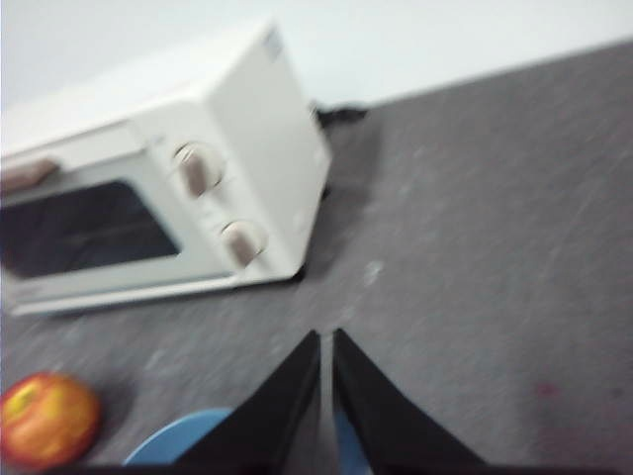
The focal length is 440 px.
Work out whether, in its camera frame, the gripper shifts up or down to point straight at the apple.
down

sideways move needed to align with the apple in centimetres? A rough figure will do. Digits only. Use signs: + is right.
-20

Quick check: fingertips to the apple, along the approach axis, how far in centimetres? A rough figure will do. Digits only.
16

